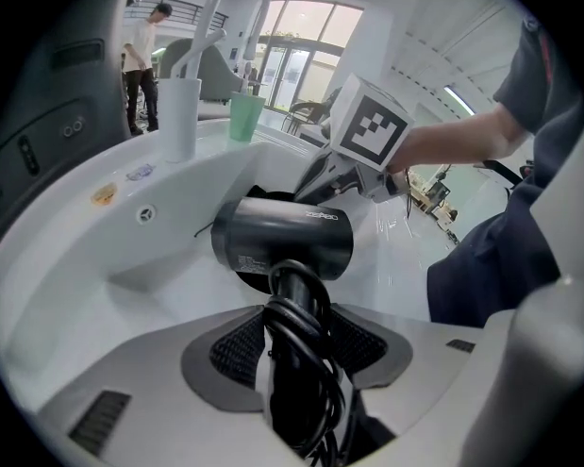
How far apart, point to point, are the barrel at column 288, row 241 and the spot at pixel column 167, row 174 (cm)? approx. 18.2 cm
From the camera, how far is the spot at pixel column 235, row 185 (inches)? approx. 11.1 in
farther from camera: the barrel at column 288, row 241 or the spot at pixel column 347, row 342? the barrel at column 288, row 241
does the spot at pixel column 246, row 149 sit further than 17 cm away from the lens yes
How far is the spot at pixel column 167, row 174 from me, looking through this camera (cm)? approx. 14.3 cm
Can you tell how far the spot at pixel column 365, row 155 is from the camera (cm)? approx. 12.3 cm
